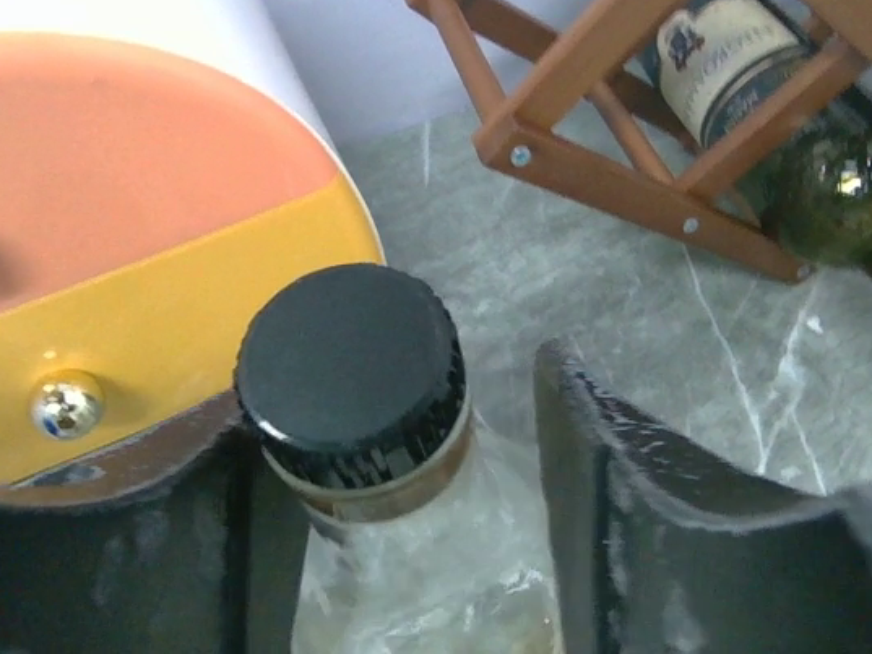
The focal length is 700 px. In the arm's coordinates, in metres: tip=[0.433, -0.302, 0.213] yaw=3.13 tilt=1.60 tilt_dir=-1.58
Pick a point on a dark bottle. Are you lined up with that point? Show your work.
Dark bottle: pixel (838, 192)
Going straight down, the gripper lands at: (493, 614)
Offset right in the picture ≈ 0.158 m
Offset up in the picture ≈ 0.139 m
Picture right, in the arm's axes = (cos(yaw), sin(yaw)) = (cos(3.13), sin(3.13)) = (-1.000, 0.012)
Picture up, in the arm's axes = (-sin(yaw), cos(yaw)) = (-0.012, -1.000)
Move = offset right · picture right + offset up · picture up = 0.158 · (-1.000, 0.012) + 0.139 · (-0.012, -1.000) = (-0.160, -0.137) m
New position = tip + move = (0.433, -0.302) + (-0.160, -0.137) = (0.273, -0.439) m
Distance to move = √((-0.160)² + (-0.137)²) = 0.211 m
Lined up (within 0.02 m)? 0.211 ≥ 0.02, so no
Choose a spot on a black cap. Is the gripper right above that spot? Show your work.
Black cap: pixel (349, 387)
Going straight down, the gripper lands at: (493, 614)
Offset right in the picture ≈ -0.003 m
Offset up in the picture ≈ -0.038 m (measured in the arm's xy plane; from this camera angle, the point appears above the landing spot)
Picture right, in the arm's axes = (cos(yaw), sin(yaw)) = (cos(3.13), sin(3.13)) = (-1.000, 0.012)
Picture up, in the arm's axes = (-sin(yaw), cos(yaw)) = (-0.012, -1.000)
Move = offset right · picture right + offset up · picture up = -0.003 · (-1.000, 0.012) + (-0.038) · (-0.012, -1.000) = (0.003, 0.038) m
New position = tip + move = (0.433, -0.302) + (0.003, 0.038) = (0.436, -0.264) m
Distance to move = √(0.003² + 0.038²) = 0.038 m
Lined up (within 0.02 m)? 0.038 ≥ 0.02, so no
